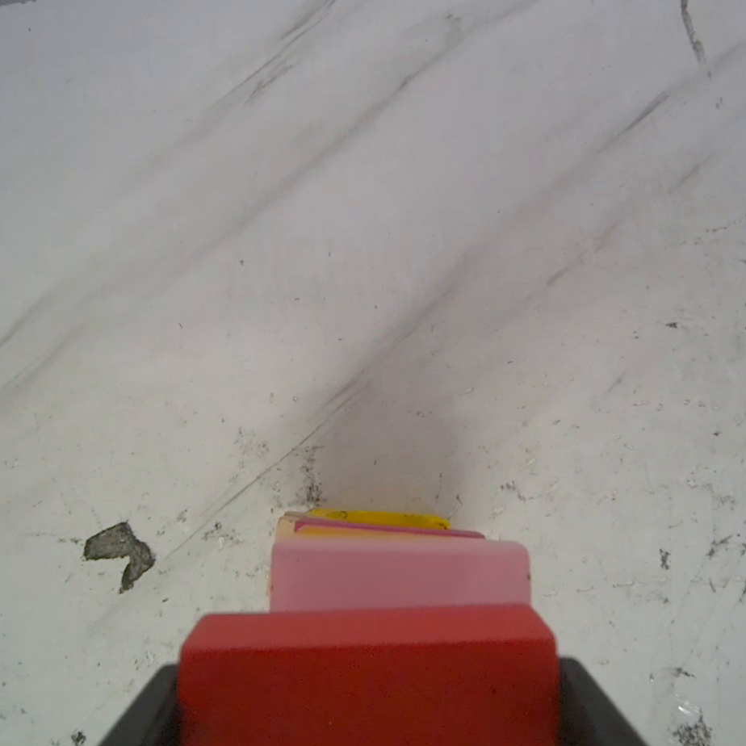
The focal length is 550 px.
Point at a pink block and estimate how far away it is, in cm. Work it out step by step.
Location: (376, 570)
Edges: (271, 572), (529, 572)
Size in pixels = 529 - 271 = 258 px
Physical size ≈ 5.9 cm
Distance = focal length · physical size / size in pixels = 550 · 5.9 / 258 = 12.6 cm
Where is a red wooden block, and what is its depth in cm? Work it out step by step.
Location: (366, 722)
Edges: (182, 730), (557, 717)
Size in pixels = √((557 - 182)² + (730 - 717)²) = 375 px
Physical size ≈ 5.8 cm
Distance = focal length · physical size / size in pixels = 550 · 5.8 / 375 = 8.5 cm
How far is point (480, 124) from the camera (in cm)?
26.8
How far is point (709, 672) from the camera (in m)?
0.226
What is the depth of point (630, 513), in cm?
23.7
